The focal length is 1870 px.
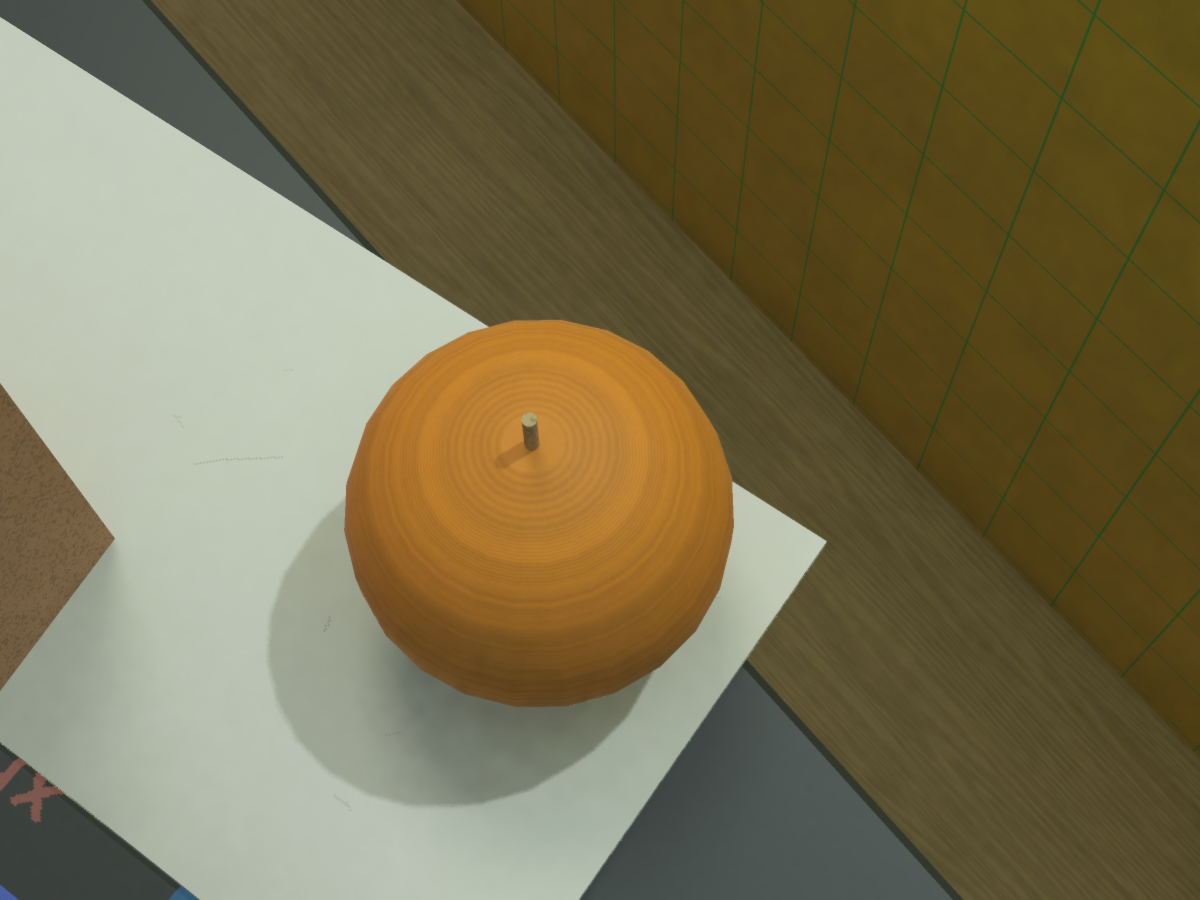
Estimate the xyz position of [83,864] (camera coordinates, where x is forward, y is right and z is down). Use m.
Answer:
(0.282, -0.078, 0.063)

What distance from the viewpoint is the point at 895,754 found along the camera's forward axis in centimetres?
104.7

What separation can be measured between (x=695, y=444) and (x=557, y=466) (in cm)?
2.7

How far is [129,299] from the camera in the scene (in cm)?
39.2

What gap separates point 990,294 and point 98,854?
2.246 ft

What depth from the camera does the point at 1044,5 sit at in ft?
2.350

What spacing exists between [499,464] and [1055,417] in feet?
2.179

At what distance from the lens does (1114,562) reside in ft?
3.198

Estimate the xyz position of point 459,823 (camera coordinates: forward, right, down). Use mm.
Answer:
(349, -26, 70)

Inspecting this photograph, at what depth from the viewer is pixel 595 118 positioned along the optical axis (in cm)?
117.6

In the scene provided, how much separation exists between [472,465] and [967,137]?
56.5 cm

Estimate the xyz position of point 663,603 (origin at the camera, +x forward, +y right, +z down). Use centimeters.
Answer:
(31.5, 1.1, 2.6)

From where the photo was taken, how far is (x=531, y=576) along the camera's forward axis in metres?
0.305

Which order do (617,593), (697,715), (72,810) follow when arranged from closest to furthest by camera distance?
1. (72,810)
2. (617,593)
3. (697,715)

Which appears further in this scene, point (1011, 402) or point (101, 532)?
point (1011, 402)

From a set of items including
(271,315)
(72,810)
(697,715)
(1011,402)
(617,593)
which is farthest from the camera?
(1011,402)

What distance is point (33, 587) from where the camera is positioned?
13.80 inches

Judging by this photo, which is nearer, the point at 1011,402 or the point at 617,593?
the point at 617,593

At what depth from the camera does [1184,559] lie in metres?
0.910

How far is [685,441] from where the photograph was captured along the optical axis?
0.319m

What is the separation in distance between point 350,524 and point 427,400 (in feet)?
0.089

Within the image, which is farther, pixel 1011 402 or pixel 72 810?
pixel 1011 402

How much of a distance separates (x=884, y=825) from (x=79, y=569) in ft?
0.534
